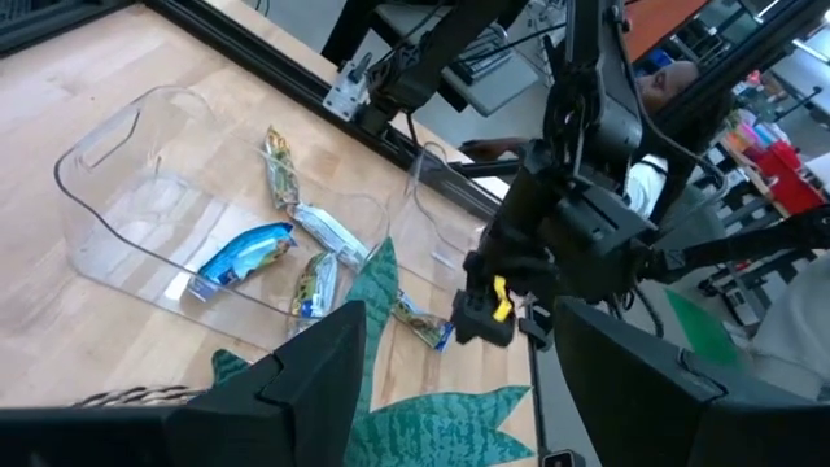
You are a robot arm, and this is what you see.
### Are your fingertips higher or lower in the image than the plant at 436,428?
Higher

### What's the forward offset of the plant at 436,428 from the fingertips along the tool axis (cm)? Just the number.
6.7

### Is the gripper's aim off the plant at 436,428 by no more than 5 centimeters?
Nope

